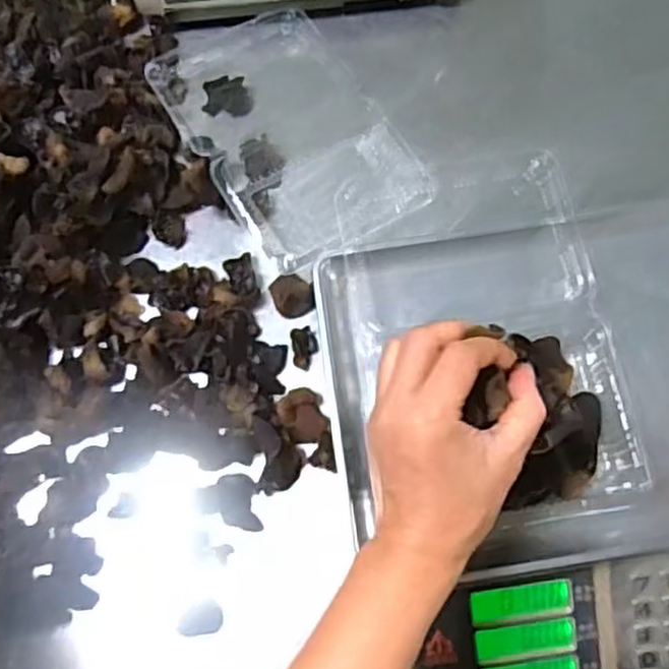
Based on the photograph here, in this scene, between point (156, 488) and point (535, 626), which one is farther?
point (156, 488)

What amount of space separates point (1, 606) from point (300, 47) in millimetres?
569

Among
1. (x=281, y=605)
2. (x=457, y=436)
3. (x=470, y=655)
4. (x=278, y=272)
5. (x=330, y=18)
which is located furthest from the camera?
(x=330, y=18)

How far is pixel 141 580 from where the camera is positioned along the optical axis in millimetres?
619

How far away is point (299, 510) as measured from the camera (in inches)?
24.36

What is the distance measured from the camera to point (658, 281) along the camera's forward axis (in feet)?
1.807

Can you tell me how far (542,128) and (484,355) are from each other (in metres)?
0.374

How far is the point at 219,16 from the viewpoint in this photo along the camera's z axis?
741mm

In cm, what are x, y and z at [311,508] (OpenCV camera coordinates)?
(-1.8, 14.1, 61.8)

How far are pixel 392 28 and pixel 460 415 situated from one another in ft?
1.683

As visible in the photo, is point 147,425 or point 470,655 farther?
point 147,425

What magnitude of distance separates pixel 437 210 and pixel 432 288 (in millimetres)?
147

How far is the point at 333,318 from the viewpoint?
0.547 m

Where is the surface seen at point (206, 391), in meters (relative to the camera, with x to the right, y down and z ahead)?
(-0.106, 0.047, 0.633)

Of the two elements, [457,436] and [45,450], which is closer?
[457,436]

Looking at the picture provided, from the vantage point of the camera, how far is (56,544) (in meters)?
0.624

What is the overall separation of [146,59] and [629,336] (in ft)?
1.691

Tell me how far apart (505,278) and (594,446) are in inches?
5.46

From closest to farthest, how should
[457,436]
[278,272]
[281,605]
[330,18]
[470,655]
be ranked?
[457,436]
[470,655]
[281,605]
[278,272]
[330,18]

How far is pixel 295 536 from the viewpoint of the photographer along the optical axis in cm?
61.4

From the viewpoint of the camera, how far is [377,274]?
1.814ft

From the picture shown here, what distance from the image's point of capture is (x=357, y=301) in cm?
54.6

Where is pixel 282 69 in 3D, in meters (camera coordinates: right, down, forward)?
(-0.052, -0.266, 0.725)
